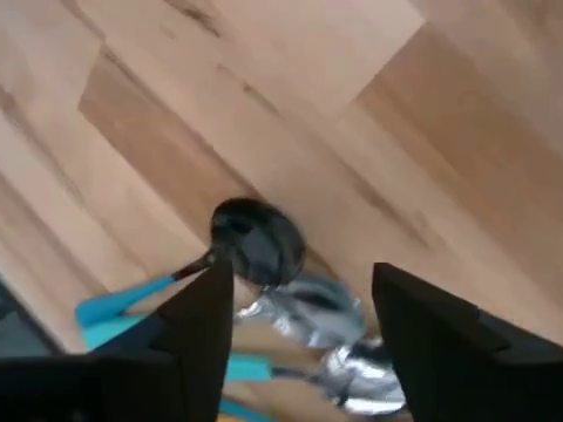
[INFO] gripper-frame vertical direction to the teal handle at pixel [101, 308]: Down.
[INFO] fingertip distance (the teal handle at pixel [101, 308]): 18.2 centimetres.
